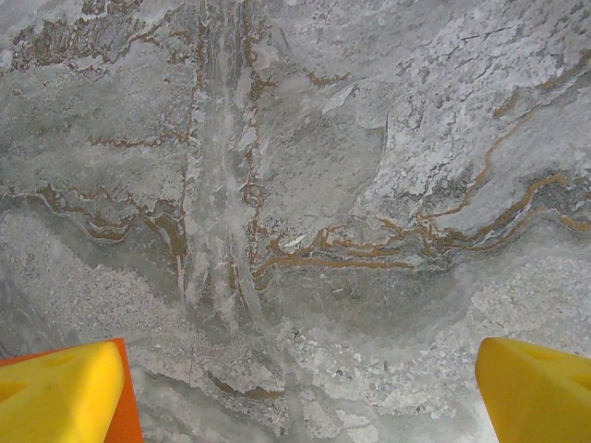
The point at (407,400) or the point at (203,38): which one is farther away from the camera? The point at (203,38)
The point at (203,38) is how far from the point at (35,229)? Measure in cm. 16.2cm
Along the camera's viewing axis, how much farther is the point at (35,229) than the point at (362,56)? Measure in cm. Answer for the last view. 9.0cm
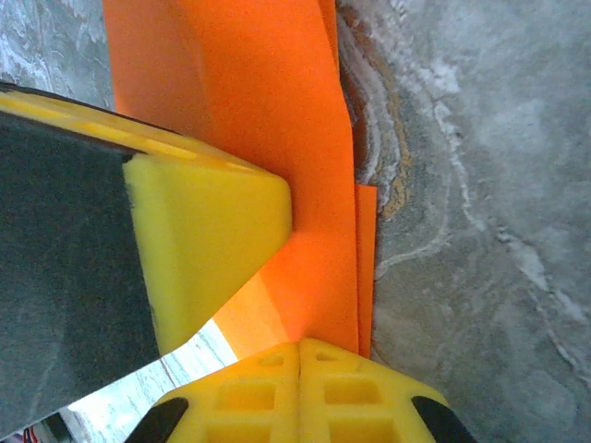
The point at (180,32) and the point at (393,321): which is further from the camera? The point at (180,32)
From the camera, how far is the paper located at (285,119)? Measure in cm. 8.0cm
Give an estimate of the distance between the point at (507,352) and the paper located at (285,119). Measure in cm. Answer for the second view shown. 6.3cm
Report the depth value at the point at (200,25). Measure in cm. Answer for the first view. 16.8cm
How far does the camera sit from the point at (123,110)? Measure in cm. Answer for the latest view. 12.8cm
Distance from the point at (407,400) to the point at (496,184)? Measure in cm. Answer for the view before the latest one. 8.2cm
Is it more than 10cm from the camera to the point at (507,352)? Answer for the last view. Nope
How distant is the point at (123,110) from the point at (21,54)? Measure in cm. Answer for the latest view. 11.2cm
